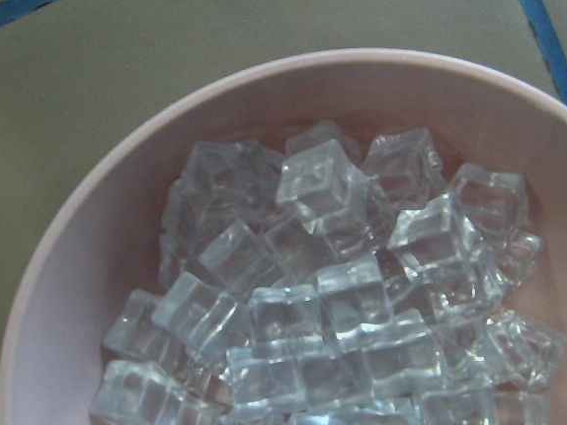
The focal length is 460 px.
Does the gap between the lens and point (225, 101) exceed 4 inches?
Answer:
Yes
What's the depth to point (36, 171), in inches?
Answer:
8.5 inches
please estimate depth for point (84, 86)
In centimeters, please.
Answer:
21.4 centimeters
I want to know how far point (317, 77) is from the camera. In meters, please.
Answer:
0.126 meters
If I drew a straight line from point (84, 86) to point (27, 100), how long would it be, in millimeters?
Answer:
28 millimeters
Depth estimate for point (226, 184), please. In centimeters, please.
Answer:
15.9 centimeters
